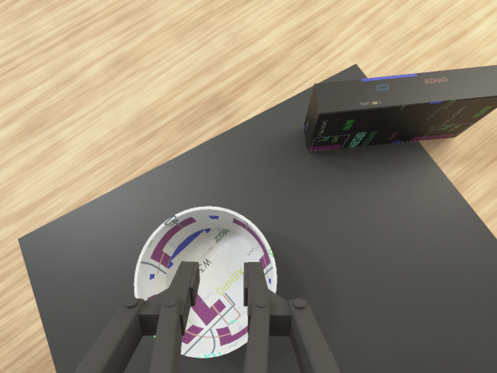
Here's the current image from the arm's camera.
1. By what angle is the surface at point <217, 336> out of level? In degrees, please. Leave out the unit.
66
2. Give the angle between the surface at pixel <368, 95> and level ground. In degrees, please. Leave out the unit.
0
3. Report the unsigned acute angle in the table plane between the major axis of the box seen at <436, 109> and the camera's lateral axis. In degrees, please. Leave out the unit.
4
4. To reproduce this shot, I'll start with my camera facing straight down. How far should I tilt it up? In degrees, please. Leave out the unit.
17
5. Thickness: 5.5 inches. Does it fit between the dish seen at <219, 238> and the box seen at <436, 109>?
no
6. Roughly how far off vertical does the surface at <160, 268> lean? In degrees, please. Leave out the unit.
27
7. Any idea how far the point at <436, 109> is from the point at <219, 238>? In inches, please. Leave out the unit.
7.9
